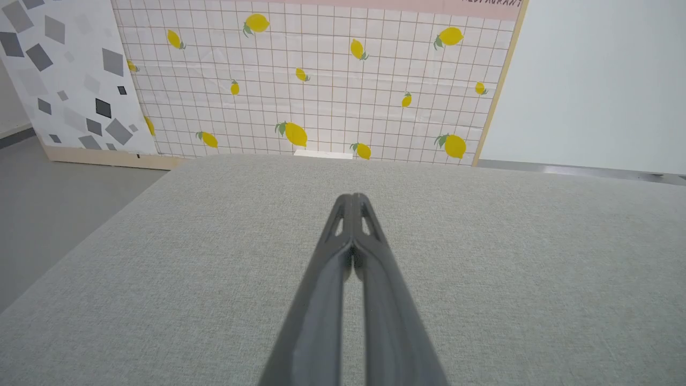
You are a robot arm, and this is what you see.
Which is the more faraway one, the spot at pixel (272, 259) or the spot at pixel (460, 115)?
the spot at pixel (460, 115)
Which is the more faraway one, the spot at pixel (373, 123) or the spot at pixel (560, 331)?
the spot at pixel (373, 123)
Is the gap between the camera and the spot at pixel (208, 62) smaller than 50 centimetres? (yes/no)
no
How far away does the spot at pixel (598, 24) sit from the point where this was shot?
around 86.5 centimetres
what is distance of the spot at pixel (286, 97) to the camera
around 88.8 centimetres
Tell me the distance between the spot at pixel (208, 62) and the spot at pixel (560, 331).
around 102.0 centimetres
